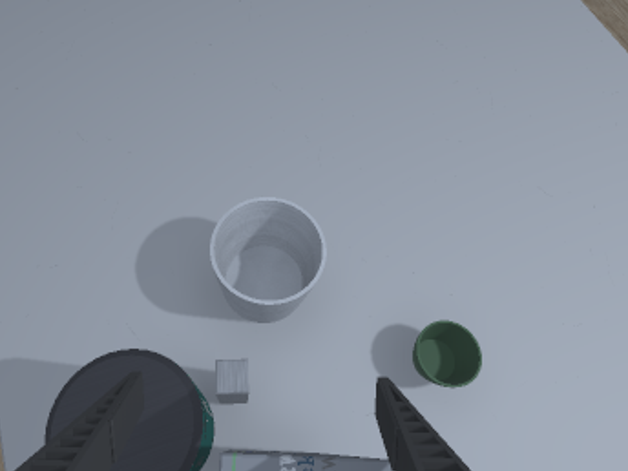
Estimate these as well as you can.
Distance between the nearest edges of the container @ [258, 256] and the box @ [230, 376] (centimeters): 3.5 centimeters
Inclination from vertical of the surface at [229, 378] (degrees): 90°
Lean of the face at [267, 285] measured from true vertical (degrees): 90°
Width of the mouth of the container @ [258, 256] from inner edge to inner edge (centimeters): 7.1 centimeters
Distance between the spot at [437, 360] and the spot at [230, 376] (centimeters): 16.5 centimeters
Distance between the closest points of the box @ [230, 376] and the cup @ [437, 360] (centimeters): 11.7 centimeters
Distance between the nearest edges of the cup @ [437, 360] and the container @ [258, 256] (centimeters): 8.2 centimeters
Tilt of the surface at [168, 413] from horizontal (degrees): 0°
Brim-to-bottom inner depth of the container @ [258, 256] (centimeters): 6.7 centimeters
